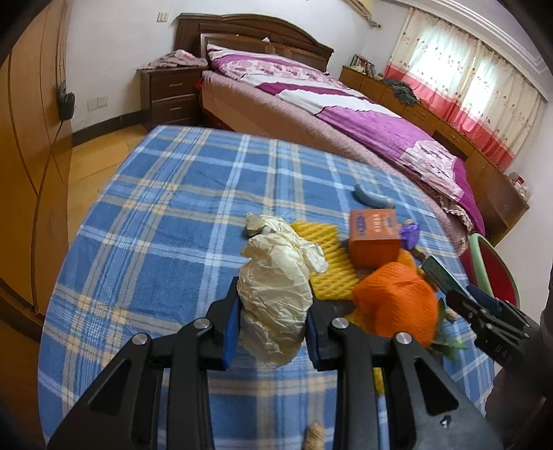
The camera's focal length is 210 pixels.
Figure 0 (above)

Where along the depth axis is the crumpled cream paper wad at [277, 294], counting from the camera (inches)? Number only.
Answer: 3.4
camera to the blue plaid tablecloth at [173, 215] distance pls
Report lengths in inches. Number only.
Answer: 7.7
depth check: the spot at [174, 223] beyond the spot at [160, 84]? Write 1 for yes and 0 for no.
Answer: 0
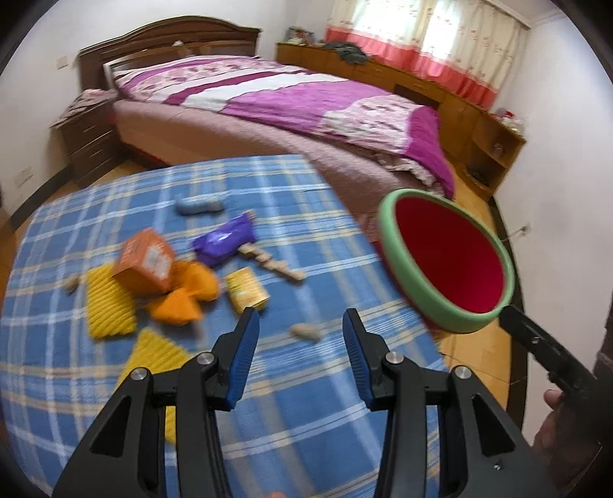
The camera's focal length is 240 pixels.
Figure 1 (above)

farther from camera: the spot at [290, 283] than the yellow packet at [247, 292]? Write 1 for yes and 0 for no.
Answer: 1
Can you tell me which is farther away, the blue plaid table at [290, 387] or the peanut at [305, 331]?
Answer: peanut
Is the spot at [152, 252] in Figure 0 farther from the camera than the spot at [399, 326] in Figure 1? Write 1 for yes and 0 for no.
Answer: 0
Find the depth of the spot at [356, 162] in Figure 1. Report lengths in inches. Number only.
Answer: 25.9
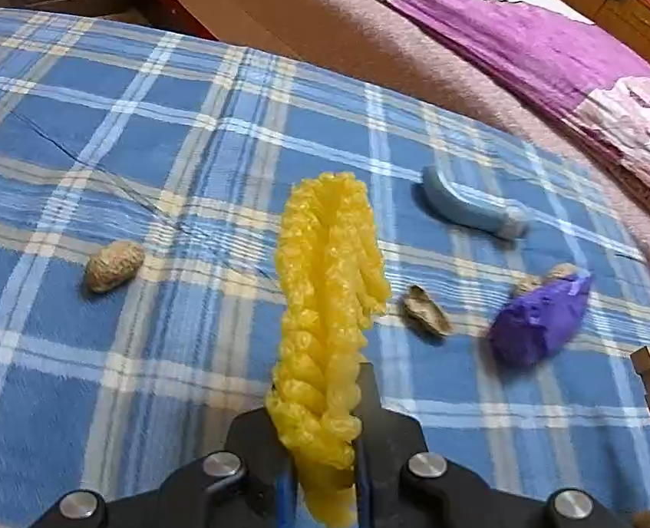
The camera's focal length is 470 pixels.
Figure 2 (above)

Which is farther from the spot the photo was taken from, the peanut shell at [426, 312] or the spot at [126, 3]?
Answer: spot at [126, 3]
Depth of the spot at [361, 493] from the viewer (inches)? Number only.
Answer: 3.0
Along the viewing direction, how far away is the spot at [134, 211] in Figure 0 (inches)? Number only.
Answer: 7.2
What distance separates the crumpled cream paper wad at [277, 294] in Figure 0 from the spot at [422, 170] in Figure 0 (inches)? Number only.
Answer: 33.1
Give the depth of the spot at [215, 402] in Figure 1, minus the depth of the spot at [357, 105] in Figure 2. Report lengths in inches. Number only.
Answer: -9.9
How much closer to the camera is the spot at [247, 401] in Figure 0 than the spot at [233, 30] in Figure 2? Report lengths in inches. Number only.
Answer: 37.3
